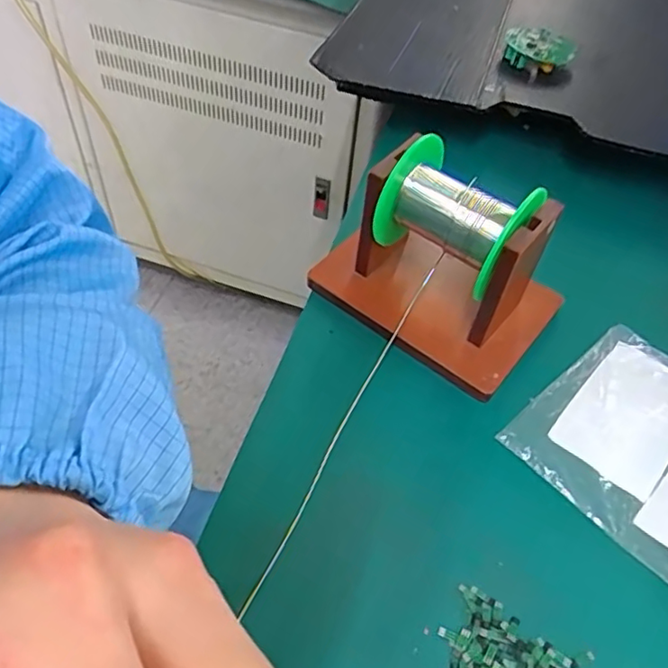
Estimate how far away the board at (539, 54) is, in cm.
54.7
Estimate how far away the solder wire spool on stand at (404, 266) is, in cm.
36.2
